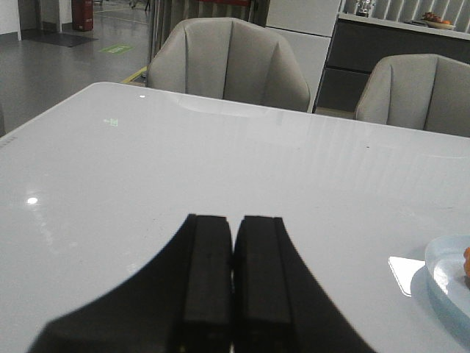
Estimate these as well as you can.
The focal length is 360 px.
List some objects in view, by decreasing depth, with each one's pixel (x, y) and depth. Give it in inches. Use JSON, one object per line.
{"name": "beige chair", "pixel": [225, 58], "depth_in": 45.9}
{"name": "beige chair", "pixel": [431, 93], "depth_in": 42.7}
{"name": "fruit plate", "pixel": [444, 259], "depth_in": 16.9}

